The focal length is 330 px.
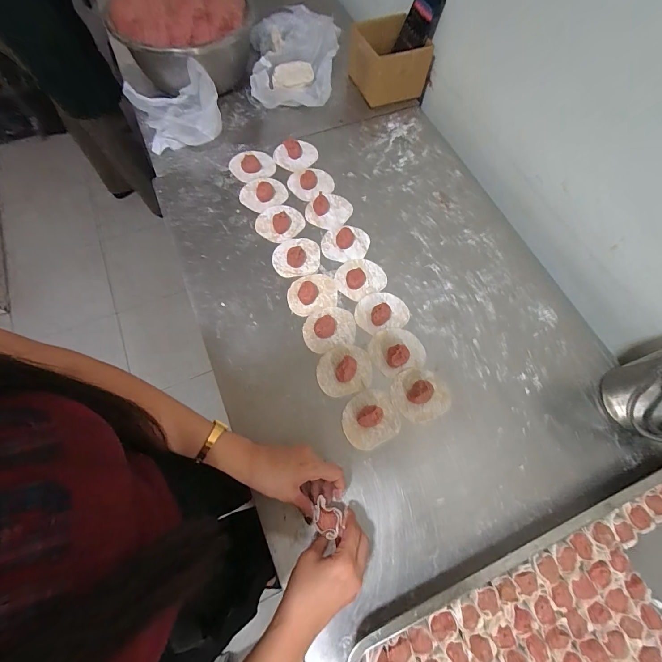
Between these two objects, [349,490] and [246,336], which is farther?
[246,336]

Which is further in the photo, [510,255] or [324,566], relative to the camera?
[510,255]

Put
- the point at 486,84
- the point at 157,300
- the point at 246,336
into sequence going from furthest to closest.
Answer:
the point at 157,300, the point at 486,84, the point at 246,336

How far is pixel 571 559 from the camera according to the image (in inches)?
16.23

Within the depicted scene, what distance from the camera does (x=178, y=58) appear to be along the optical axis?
62.5 cm

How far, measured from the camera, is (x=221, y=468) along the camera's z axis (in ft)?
1.270

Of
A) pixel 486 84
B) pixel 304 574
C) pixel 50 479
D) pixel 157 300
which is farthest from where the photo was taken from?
pixel 157 300

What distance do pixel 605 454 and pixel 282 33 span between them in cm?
106.6

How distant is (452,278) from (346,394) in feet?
0.933

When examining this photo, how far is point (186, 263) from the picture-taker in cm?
59.6

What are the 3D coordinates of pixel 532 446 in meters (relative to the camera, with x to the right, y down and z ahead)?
(0.296, 0.170, 0.488)

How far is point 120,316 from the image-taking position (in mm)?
1414

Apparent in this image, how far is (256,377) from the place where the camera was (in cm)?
51.9

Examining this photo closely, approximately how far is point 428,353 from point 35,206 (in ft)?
6.689

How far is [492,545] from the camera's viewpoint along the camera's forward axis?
1.452 ft

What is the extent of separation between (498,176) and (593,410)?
63.7cm

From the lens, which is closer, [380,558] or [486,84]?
[380,558]

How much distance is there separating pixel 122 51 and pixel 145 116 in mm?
144

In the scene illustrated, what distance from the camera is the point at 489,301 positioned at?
572 millimetres

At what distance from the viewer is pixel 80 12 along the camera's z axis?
107.1 centimetres

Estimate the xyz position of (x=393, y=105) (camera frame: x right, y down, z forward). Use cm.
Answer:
(14.2, -51.3, 75.5)

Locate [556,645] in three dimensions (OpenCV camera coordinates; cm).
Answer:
(25.6, 35.8, 37.8)

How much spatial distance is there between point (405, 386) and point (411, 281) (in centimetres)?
19.1
